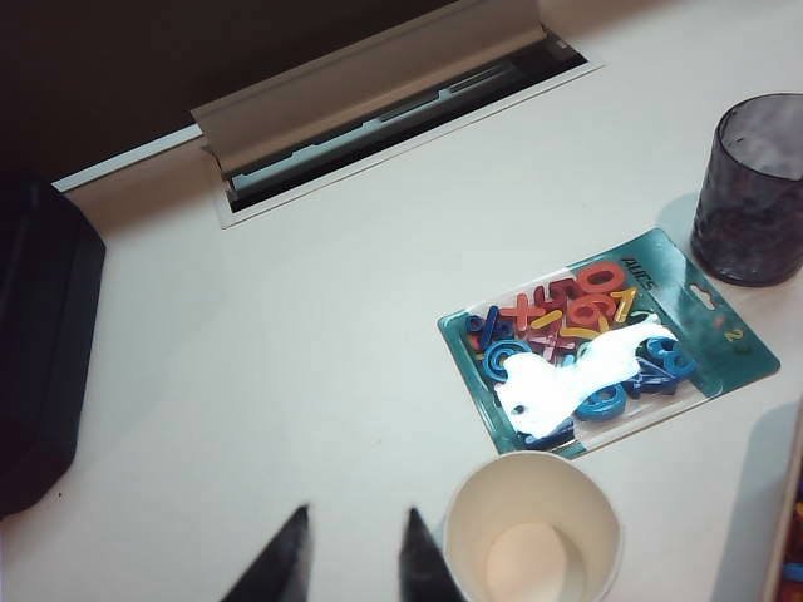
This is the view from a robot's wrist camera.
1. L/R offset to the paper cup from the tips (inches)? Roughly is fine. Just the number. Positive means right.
3
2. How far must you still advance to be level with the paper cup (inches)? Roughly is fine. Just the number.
6
